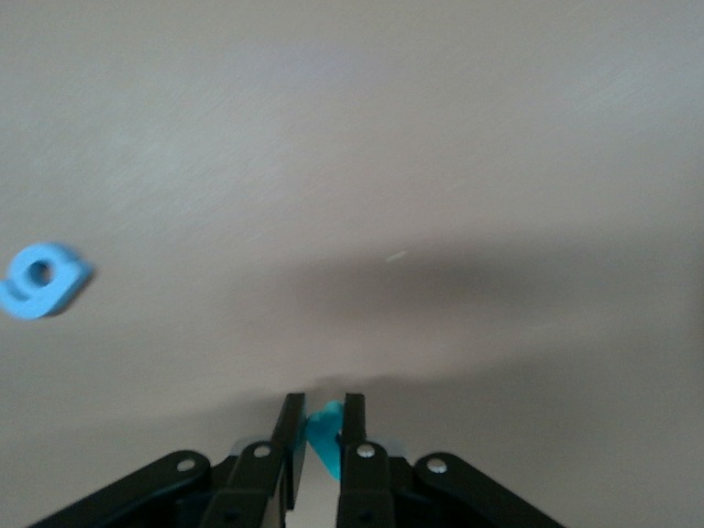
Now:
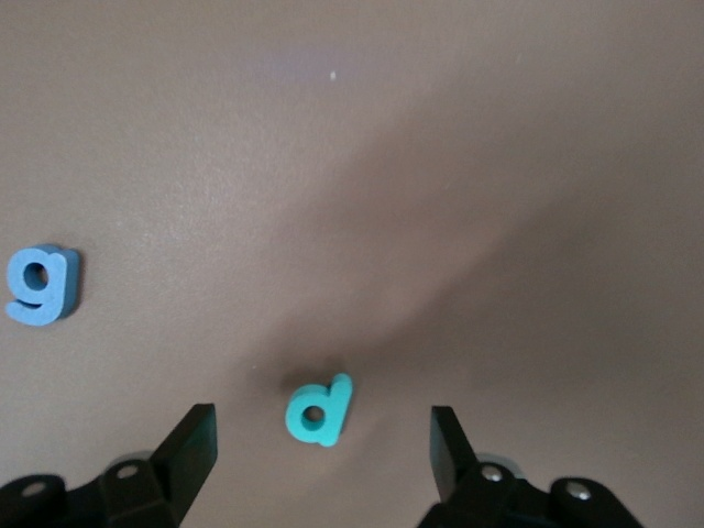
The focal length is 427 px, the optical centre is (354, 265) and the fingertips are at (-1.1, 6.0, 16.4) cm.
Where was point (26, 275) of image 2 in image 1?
[32, 268]
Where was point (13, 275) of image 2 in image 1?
[19, 262]
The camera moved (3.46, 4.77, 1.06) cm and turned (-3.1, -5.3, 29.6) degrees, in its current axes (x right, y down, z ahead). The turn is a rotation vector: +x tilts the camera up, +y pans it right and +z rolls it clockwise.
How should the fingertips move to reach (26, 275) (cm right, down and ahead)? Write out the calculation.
Match in image 1: (32, 268)
Lens distortion: small
Corrected for the turn = (32, 268) rotated by (3.1, 5.3, -29.6) degrees = (125, 385)
Disparity in y = 385 − 275 = 110 px
Pixels from centre = 385 − 265 = 120 px
Depth = (focal length × move down − pixels from centre × move ahead) / disparity = (427 × 4.77 − 120 × 1.06) / 110 = (2036.79 − 127.2) / 110 = 1909.59 / 110 = 17.4 cm
Right of the camera = (x − centre x) × depth / focal length = (26 − 354) × 17.4 / 427 = -13.4 cm
Down from the camera = (y − centre y) × depth / focal length = (275 − 265) × 17.4 / 427 = 0.4 cm
From the fingertips = (right, down, depth) − fingertips = (-13.4, 0.4, 17.4) − (-1.1, 6.0, 16.4) = (-12.3, -5.6, 1.0) cm
Would the fingertips close on that exact spot? no
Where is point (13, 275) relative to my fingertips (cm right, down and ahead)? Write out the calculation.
Match in image 1: (19, 262)
Lens distortion: small
Corrected for the turn = (19, 262) rotated by (3.1, 5.3, -29.6) degrees = (112, 386)
Disparity in y = 386 − 275 = 111 px
Pixels from centre = 386 − 265 = 121 px
Depth = (focal length × move down − pixels from centre × move ahead) / disparity = (427 × 4.77 − 121 × 1.06) / 111 = (2036.79 − 128.26) / 111 = 1908.53 / 111 = 17.2 cm
Right of the camera ≈ -13.9 cm
Down from the camera ≈ 0.4 cm
From the fingertips = (right, down, depth) − fingertips = (-13.9, 0.4, 17.2) − (-1.1, 6.0, 16.4) = (-12.8, -5.6, 0.8) cm
Would the fingertips close on that exact spot? no
